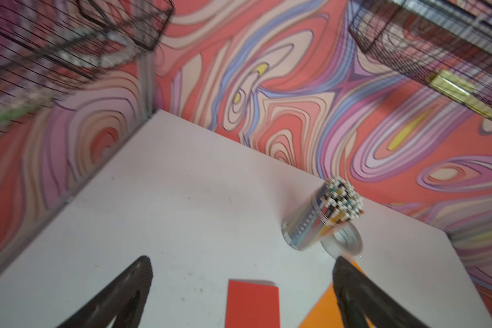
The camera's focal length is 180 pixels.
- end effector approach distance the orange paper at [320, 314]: 14.3 cm
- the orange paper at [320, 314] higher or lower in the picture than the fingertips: lower
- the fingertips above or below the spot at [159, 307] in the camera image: above
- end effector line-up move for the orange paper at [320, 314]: 16.8 cm to the right, 34.5 cm down
